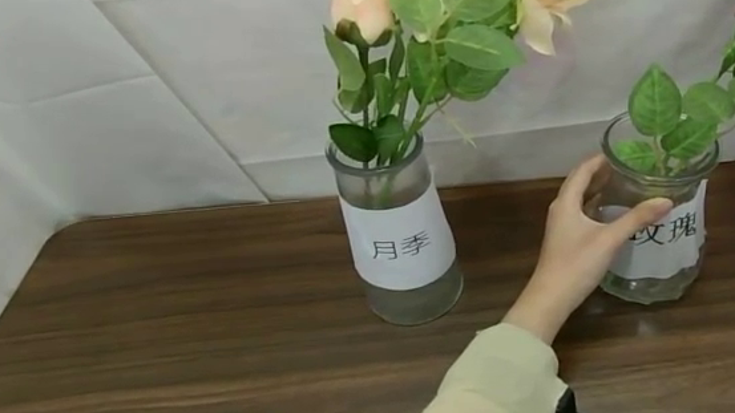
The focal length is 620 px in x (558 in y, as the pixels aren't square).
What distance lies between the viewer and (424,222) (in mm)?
494

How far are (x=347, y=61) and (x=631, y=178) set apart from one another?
0.723ft

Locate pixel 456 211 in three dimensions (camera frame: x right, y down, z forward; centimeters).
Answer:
(8.9, 0.8, 65.5)

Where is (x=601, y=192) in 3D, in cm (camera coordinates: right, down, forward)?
(19.2, -1.0, 50.1)

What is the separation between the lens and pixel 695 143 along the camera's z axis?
1.425 ft

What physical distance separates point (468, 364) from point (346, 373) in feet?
0.58

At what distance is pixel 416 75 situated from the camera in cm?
43.3

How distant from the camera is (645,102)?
1.415 feet

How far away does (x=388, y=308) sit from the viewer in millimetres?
593

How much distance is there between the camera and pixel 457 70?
43.3 cm

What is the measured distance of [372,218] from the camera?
48.6 centimetres

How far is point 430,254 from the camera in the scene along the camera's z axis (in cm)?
51.7

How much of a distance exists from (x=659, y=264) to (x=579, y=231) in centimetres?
9.2

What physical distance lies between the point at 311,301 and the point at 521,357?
0.875 feet

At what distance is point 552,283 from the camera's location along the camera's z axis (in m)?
0.44

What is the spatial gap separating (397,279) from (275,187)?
240 millimetres

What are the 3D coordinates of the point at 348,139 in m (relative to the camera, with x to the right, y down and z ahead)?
(-0.013, -0.053, 0.474)
